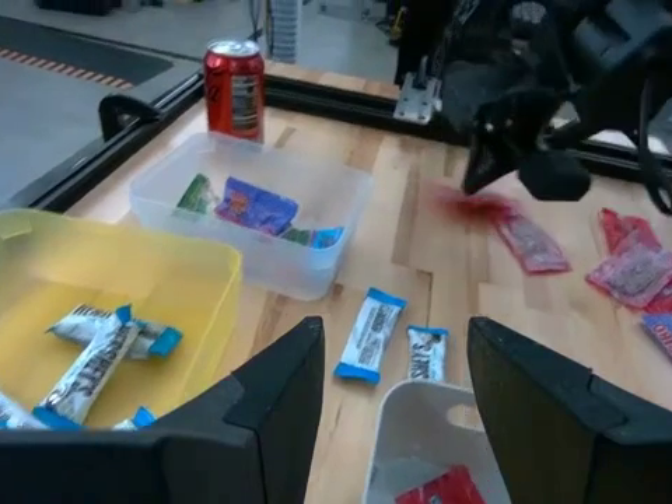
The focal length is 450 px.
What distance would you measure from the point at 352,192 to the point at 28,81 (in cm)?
286.5

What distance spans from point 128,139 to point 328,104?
278 millimetres

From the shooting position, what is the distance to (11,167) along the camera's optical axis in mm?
1952

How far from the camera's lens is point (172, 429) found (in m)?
0.058

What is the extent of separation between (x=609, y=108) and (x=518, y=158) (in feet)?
0.320

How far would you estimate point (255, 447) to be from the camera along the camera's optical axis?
0.190 ft

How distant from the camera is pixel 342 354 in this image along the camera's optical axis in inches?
13.35

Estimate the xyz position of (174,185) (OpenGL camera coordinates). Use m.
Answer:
(-0.152, 0.063, -0.437)

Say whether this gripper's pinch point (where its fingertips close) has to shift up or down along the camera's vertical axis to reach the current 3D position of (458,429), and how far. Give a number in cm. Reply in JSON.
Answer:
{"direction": "down", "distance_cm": 8.3}

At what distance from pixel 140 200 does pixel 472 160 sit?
31.3 centimetres

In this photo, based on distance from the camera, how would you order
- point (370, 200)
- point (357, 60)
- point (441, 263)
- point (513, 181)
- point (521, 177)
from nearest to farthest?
point (521, 177) → point (441, 263) → point (370, 200) → point (513, 181) → point (357, 60)

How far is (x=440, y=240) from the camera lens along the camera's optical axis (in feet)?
1.552

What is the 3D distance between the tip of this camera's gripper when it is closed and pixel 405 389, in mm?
145

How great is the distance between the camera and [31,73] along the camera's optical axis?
2.648 meters

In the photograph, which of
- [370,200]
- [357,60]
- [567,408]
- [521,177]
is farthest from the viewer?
[357,60]

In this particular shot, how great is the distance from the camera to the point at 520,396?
0.078 meters

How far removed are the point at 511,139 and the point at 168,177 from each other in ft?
1.040

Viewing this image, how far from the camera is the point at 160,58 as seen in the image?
3.020 metres

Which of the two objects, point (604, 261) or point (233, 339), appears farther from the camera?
point (604, 261)

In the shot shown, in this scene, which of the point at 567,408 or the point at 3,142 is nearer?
the point at 567,408

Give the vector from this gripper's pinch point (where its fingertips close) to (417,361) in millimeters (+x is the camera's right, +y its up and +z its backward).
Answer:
(47, -63, -231)

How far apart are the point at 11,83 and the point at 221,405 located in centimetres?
315.9

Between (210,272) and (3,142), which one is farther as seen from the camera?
(3,142)

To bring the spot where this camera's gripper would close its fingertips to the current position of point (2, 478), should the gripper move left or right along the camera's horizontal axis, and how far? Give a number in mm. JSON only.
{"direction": "left", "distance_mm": 42}

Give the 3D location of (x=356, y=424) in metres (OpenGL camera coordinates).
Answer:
(0.014, -0.118, -0.308)

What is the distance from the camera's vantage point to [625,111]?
1.032ft

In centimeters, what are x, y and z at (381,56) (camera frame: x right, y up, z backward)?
(33.6, 142.8, -331.2)
